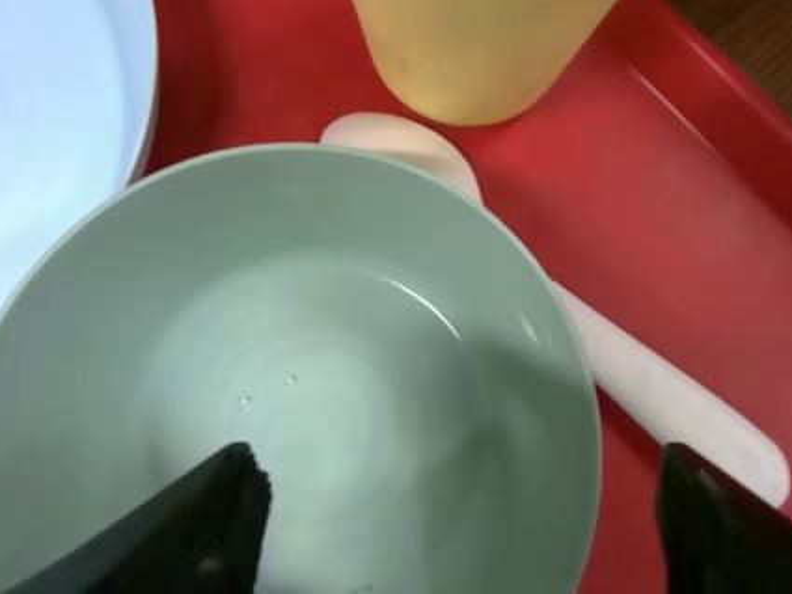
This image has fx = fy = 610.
I want to know how far the pale green bowl at (295, 352) is from the camera. Answer in mm. Maybe 158 millimeters.
left shift needed to align gripper with the pale green bowl at (295, 352)? Yes
